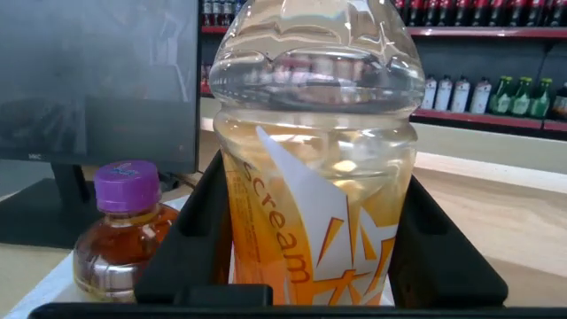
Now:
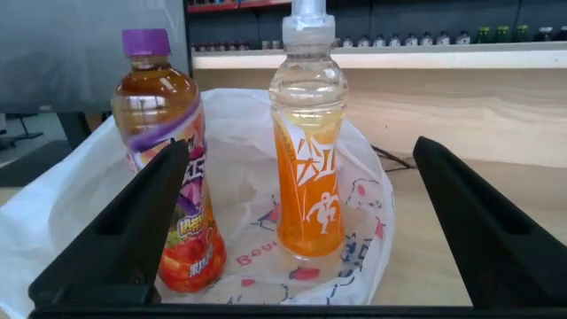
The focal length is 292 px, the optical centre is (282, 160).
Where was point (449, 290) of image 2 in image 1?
out of view
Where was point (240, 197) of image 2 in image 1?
hidden
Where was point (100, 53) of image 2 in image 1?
[101, 104]
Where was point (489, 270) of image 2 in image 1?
on the gripper
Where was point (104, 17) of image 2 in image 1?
[109, 66]
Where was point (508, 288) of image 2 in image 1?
on the gripper
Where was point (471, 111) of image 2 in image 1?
[510, 208]
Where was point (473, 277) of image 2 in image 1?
on the gripper
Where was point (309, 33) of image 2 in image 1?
hidden
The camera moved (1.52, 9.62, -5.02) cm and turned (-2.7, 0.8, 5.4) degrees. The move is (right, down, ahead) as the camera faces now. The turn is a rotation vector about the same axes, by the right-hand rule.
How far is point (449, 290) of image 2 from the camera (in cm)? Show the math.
Match in image 1: out of view, so can't triangulate
Depth ≈ 26.0 cm
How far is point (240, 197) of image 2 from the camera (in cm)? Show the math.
Match in image 1: hidden, so can't triangulate
Depth ≈ 38.9 cm
